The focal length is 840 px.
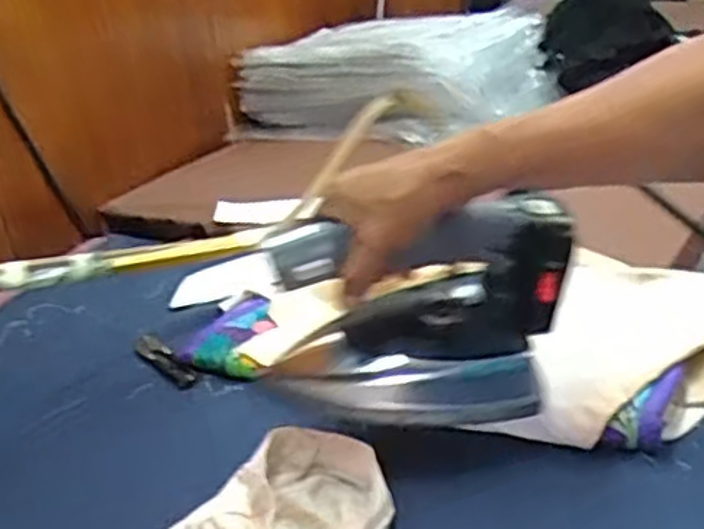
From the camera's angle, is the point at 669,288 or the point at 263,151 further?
the point at 263,151

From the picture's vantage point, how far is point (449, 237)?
1.728 ft

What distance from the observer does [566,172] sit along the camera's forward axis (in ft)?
1.518

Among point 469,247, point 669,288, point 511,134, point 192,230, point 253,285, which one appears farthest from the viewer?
point 192,230

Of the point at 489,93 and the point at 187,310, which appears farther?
the point at 489,93

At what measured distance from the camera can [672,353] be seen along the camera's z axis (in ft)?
2.021

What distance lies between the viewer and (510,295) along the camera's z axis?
560 mm

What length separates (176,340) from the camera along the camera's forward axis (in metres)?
0.769

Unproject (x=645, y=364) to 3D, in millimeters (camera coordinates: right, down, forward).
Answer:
(214, 72, 610)

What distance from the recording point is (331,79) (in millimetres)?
1144

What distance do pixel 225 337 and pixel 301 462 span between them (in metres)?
0.176

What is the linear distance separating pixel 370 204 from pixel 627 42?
0.866m

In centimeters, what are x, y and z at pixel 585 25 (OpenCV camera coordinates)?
(34.0, -34.8, 121.4)

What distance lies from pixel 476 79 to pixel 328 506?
2.207 feet

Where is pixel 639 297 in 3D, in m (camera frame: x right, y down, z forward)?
(0.232, 0.026, 0.674)

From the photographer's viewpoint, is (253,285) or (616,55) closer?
(253,285)

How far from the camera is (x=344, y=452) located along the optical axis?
582 mm

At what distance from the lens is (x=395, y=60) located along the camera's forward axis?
1.109m

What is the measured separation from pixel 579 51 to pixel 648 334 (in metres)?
0.679

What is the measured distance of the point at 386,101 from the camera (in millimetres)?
680

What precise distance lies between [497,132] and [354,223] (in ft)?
0.330

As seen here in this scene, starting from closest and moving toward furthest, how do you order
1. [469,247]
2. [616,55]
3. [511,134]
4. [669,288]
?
[511,134], [469,247], [669,288], [616,55]

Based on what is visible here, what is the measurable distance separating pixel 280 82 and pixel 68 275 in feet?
2.098
